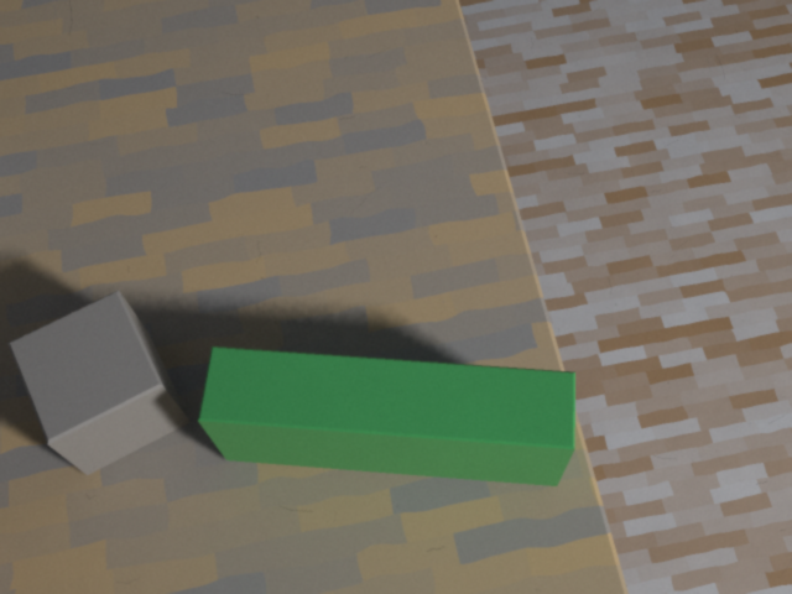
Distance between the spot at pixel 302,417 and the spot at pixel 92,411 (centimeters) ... 7.9
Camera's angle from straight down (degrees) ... 25
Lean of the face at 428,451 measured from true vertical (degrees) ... 0
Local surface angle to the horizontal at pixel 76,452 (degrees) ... 90
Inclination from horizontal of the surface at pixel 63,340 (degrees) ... 0
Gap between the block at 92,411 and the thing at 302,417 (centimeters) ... 1.7
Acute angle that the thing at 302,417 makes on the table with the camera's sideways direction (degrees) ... 5
